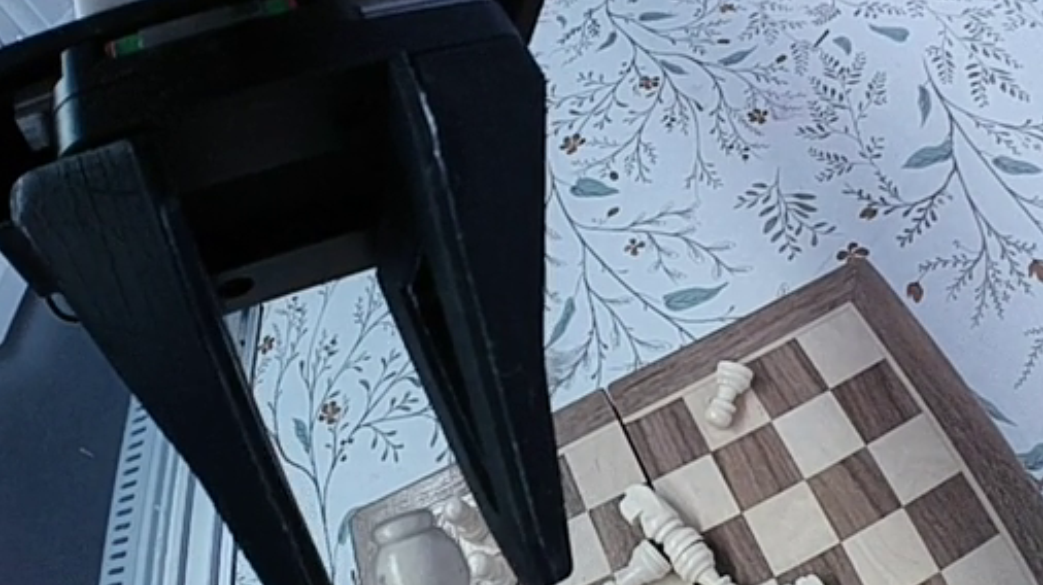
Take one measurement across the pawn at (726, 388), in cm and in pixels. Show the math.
Actual size ~ 2.8 cm
Edges: (711, 422), (739, 363)
Apparent size = sqrt((739 - 711)**2 + (422 - 363)**2) = 65 px
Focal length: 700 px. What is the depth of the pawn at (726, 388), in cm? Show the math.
Depth = focal length * actual size / apparent size = 700 * 2.8 / 65 = 30.2 cm
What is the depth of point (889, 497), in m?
0.244
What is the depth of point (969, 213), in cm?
31.4
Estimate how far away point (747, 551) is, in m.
0.257
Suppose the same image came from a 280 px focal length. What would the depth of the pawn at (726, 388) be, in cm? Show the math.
Depth = focal length * actual size / apparent size = 280 * 2.8 / 65 = 12.1 cm
